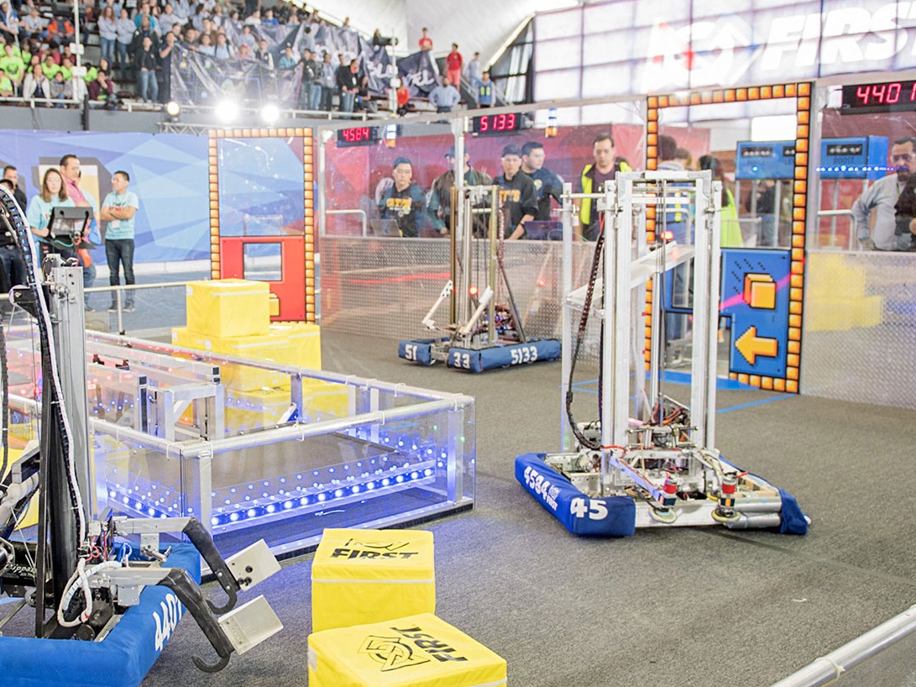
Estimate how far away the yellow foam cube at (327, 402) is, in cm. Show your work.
Opposite edges: (303, 399), (351, 399)
Real span ≈ 28.9 cm
Span in the image = 351 - 303 = 48 px
Focal length ≈ 1160 px
Depth = focal length * real span / span in the image = 1160 * 28.9 / 48 = 698.4 cm
